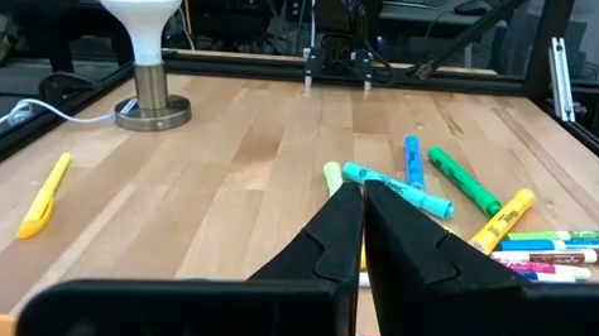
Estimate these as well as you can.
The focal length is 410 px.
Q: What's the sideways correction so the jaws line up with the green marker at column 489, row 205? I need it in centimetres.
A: Should be 15.3 centimetres to the right.
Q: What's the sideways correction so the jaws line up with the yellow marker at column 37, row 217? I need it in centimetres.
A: Should be 25.9 centimetres to the left.
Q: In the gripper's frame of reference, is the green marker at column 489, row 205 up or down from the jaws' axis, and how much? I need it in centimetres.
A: Go 15.6 centimetres down.
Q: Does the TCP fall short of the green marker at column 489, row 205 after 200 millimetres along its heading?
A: yes
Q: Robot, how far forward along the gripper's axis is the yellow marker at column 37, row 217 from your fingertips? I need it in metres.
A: That'd be 0.203 metres.
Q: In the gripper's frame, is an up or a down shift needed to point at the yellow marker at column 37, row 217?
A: It's down in the gripper's frame.
